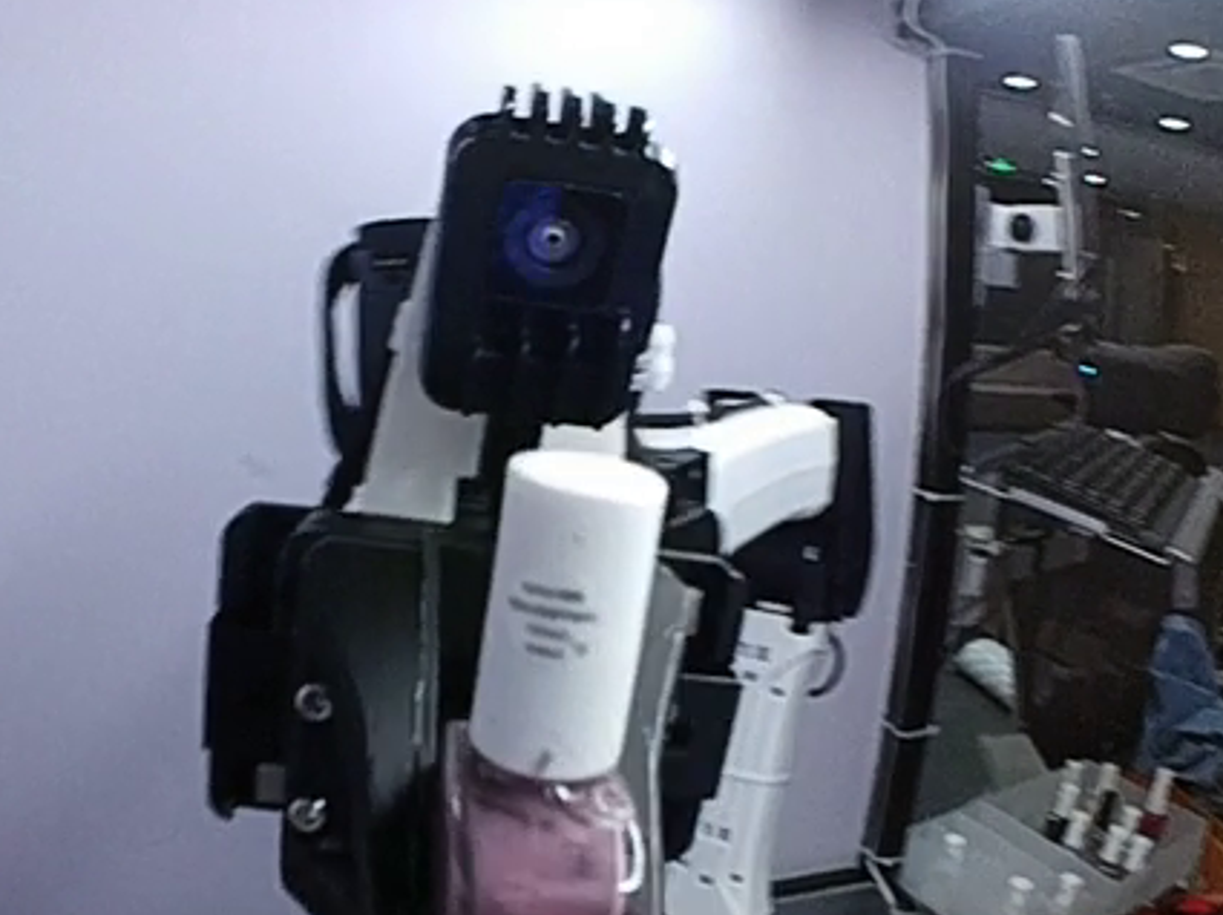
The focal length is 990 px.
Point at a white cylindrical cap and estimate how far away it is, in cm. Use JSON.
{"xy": [582, 513], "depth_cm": 9.1}
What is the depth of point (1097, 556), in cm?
133.7
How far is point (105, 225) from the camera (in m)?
0.607
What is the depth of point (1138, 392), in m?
1.205
